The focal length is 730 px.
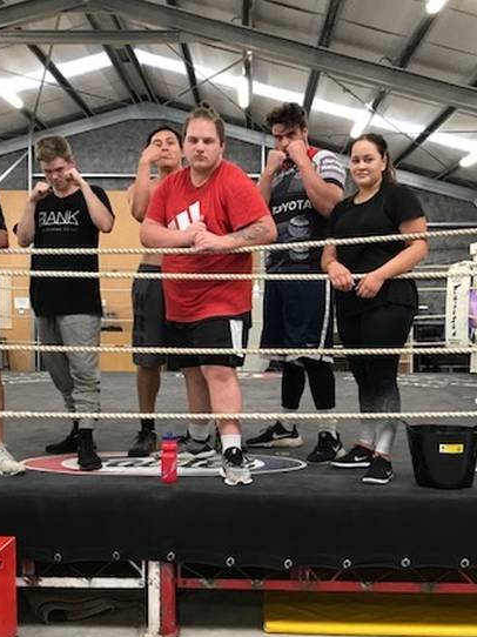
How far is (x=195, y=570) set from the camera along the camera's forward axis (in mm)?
2475

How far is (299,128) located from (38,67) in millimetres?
8377

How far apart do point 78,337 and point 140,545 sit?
2.79 ft

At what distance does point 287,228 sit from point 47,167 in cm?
96

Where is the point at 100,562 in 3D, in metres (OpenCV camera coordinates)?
(-0.48, 0.84, 2.47)

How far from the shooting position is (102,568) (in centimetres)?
251

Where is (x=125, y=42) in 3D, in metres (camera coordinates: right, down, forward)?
(-1.32, -3.21, 8.67)

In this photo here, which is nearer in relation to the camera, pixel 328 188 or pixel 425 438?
pixel 425 438

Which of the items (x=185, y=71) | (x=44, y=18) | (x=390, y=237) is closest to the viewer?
(x=390, y=237)

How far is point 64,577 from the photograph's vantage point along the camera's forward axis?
7.77 feet

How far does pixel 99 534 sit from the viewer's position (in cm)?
229

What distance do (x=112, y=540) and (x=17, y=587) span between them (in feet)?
1.23

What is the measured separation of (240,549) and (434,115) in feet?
27.6

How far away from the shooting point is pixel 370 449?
8.68ft

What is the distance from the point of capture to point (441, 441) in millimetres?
2308

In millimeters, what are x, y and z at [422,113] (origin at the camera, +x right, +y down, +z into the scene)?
(2347, -2614, 9559)

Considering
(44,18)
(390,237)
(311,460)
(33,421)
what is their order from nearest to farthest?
(390,237)
(311,460)
(33,421)
(44,18)

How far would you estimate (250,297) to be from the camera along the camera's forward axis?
2.55m

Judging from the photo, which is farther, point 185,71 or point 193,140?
point 185,71

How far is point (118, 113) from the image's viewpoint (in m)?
12.7

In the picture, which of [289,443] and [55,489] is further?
[289,443]

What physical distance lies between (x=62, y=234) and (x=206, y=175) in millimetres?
697

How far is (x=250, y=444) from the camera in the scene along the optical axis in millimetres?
3133
